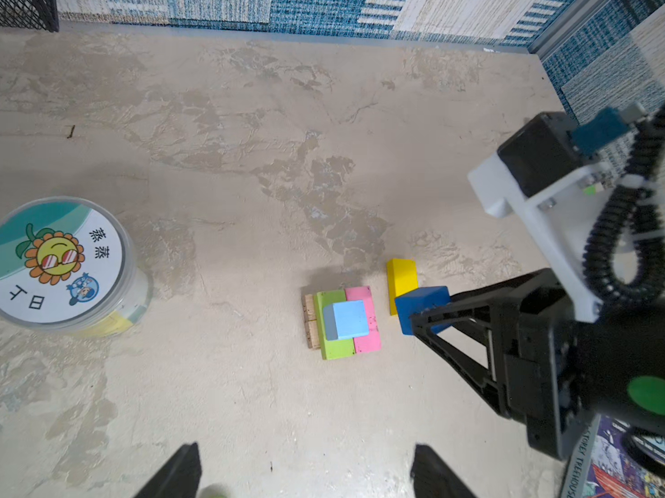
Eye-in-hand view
If the gripper slid straight sideways into the dark-blue cube at (420, 304), which side of the dark-blue cube at (420, 304), as the camera sees it, would take the hit, right or left?
left
In the camera's view, which way, right or left, should the dark-blue cube at (420, 304) be pushed to move it away from the gripper?
right
If the left and right halves of the photo were swapped, would the part of the round tin at (54, 262) end up in the right half?
yes
